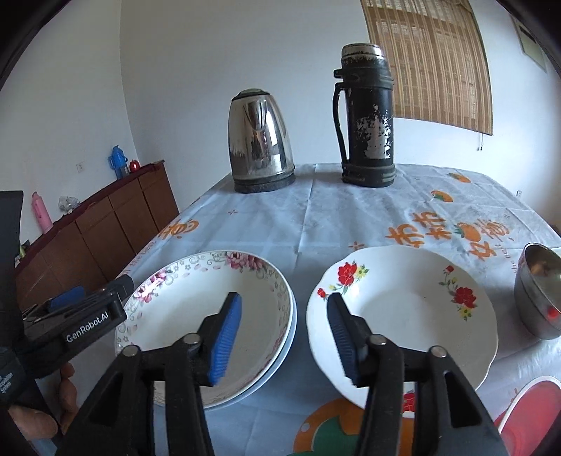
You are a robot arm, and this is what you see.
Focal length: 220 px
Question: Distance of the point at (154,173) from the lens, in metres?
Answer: 1.878 metres

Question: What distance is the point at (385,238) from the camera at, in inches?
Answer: 11.0 inches

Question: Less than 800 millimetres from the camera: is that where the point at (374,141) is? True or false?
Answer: True

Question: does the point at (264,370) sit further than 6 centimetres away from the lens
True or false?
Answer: True

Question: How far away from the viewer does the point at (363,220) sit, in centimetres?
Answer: 32.5 centimetres

